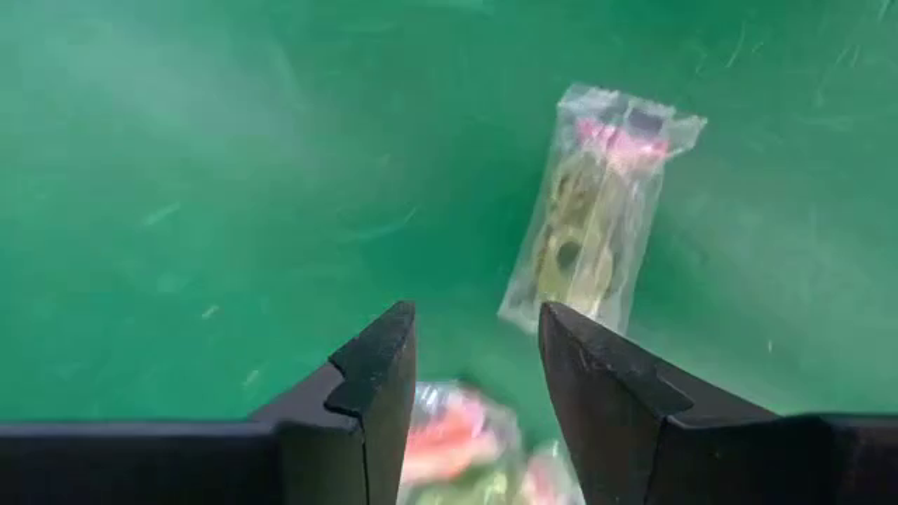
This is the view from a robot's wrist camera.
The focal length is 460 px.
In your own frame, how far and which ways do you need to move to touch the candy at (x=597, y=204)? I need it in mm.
34 mm to the right, 21 mm up, 36 mm forward.

